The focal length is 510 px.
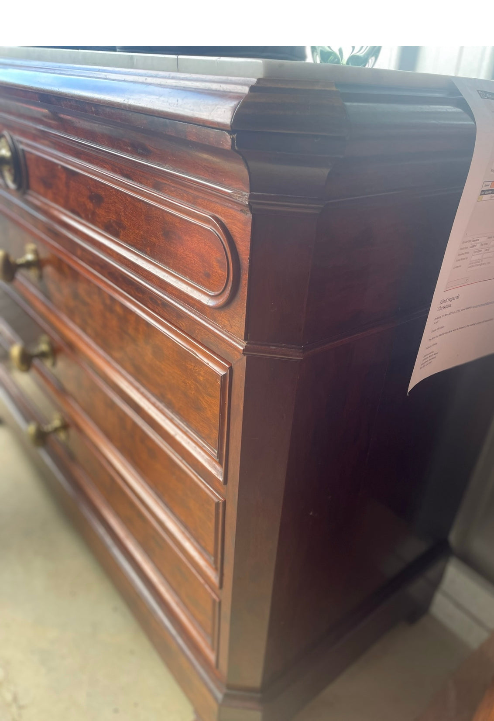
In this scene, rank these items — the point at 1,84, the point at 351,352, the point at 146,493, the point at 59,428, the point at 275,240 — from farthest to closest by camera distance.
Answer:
the point at 59,428 > the point at 146,493 > the point at 1,84 > the point at 351,352 > the point at 275,240

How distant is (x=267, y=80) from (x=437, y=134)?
0.14m

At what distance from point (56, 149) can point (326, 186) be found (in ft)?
1.18

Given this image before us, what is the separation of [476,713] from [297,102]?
62 centimetres

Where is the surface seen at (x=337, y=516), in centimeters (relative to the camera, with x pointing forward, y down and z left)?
(55, 17, -10)

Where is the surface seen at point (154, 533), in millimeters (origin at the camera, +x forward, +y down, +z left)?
(668, 227, 121)

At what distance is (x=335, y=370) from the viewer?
43 centimetres

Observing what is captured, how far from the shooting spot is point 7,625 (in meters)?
0.83

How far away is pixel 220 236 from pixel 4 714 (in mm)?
754

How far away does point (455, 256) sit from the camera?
43cm

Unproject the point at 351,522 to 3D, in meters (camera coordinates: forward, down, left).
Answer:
(0.58, 0.18, -0.12)

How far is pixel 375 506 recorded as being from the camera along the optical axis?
0.61 m

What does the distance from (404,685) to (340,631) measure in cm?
18

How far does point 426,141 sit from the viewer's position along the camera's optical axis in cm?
35

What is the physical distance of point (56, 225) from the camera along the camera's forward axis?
2.08 ft

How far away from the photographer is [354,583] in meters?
0.67

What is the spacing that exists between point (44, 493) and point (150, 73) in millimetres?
954

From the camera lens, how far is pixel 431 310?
45cm

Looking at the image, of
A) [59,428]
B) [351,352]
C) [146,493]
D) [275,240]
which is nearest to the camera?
[275,240]

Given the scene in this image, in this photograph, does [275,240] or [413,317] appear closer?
[275,240]

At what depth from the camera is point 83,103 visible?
16.6 inches

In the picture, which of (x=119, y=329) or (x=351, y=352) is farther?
(x=119, y=329)

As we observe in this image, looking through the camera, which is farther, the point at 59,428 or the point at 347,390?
the point at 59,428
